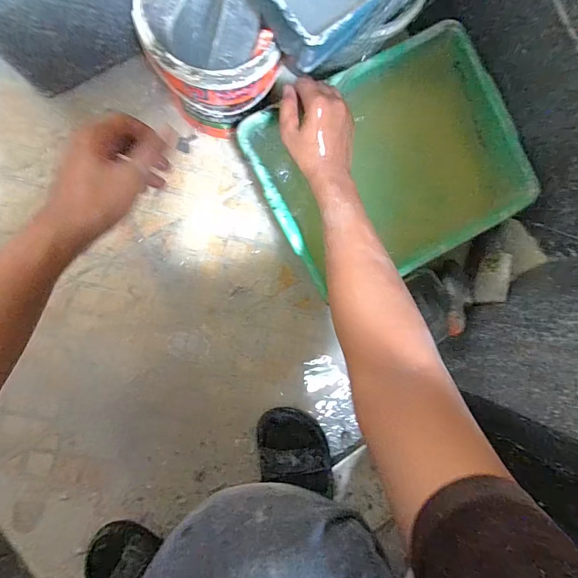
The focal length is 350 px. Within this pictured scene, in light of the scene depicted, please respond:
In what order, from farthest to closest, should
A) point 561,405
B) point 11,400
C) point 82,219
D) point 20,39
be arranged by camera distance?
point 11,400 > point 20,39 > point 561,405 > point 82,219

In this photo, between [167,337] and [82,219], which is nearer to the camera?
[82,219]

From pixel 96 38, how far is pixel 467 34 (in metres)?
0.55

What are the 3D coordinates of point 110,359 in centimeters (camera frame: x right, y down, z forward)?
(-31.0, 12.1, 60.7)

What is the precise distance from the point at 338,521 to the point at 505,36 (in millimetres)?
634

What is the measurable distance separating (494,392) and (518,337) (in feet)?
0.41

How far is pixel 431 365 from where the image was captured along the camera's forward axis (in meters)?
0.31

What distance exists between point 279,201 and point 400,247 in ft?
0.99

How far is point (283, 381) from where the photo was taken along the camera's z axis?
0.63 meters

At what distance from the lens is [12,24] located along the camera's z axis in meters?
0.44

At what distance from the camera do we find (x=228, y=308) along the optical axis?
0.62 m

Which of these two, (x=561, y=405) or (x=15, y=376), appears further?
(x=15, y=376)

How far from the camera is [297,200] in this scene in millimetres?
536

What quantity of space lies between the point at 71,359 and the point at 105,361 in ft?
0.18

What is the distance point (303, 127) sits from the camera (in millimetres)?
429

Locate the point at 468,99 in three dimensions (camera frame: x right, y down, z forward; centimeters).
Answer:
(29.0, -30.6, 56.7)

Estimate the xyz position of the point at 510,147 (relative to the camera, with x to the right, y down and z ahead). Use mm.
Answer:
(352, -224, 556)

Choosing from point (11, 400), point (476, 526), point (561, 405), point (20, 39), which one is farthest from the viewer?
point (11, 400)

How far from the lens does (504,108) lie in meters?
0.54

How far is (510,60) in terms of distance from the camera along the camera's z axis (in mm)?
508

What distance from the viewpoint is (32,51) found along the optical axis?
0.49 meters

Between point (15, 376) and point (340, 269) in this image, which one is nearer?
point (340, 269)

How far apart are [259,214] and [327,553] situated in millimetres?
523
